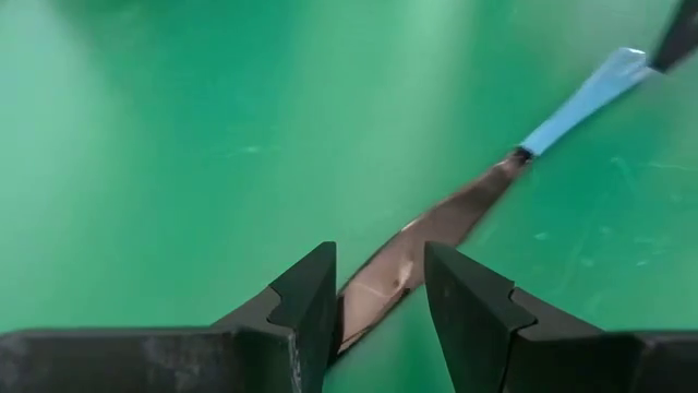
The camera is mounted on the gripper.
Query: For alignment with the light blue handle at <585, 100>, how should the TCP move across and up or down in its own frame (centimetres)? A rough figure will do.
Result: Shift 10 centimetres right and 4 centimetres up.
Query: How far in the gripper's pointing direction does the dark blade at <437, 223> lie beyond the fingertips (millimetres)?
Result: 35 millimetres in the pointing direction.
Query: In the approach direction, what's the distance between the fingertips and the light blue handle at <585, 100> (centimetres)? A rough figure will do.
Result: Close to 8 centimetres.
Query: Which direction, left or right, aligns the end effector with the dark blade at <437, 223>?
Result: Looks like right.
